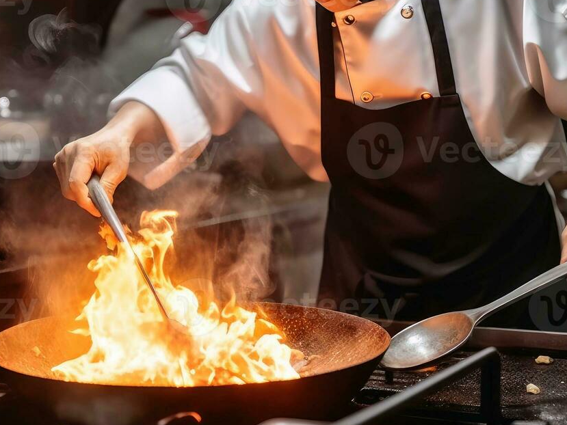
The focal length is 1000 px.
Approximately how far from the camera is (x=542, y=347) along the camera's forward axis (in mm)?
1883

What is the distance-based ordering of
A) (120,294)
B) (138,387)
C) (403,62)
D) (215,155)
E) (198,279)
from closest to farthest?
1. (138,387)
2. (120,294)
3. (403,62)
4. (198,279)
5. (215,155)

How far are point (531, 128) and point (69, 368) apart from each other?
4.09 feet

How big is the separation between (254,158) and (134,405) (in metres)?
2.51

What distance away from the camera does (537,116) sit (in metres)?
2.32

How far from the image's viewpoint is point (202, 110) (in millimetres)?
2410

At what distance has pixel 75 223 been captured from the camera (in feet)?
9.24

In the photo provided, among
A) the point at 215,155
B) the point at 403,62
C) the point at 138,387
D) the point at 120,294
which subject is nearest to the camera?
the point at 138,387

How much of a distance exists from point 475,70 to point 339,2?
1.15ft

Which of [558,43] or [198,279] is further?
[198,279]

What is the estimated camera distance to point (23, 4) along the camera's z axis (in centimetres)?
329

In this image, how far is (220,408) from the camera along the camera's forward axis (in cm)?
133

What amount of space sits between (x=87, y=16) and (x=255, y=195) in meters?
0.89

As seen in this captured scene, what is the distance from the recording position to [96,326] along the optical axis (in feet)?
5.57

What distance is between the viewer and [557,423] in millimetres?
1498

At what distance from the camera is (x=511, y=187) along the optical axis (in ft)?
7.58

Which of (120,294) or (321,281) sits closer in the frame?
(120,294)

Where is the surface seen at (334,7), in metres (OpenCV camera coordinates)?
(0.11, -0.44, 2.15)

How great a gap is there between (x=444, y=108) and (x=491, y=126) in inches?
4.3

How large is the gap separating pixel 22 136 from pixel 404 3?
1.37 metres

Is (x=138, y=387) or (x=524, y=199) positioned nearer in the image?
(x=138, y=387)

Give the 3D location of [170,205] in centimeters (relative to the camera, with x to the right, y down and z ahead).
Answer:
(-36, -2, 320)

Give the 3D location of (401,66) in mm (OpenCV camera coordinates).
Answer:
(260, -324, 2225)
